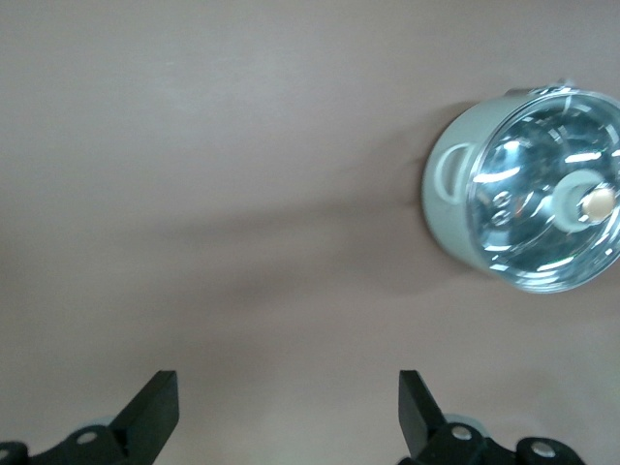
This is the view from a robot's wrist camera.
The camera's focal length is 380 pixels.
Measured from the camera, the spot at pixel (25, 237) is 19 inches away.
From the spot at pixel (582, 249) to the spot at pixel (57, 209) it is 27 inches.
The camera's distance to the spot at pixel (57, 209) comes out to 19 inches.
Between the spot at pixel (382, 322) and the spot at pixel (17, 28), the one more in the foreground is the spot at pixel (17, 28).
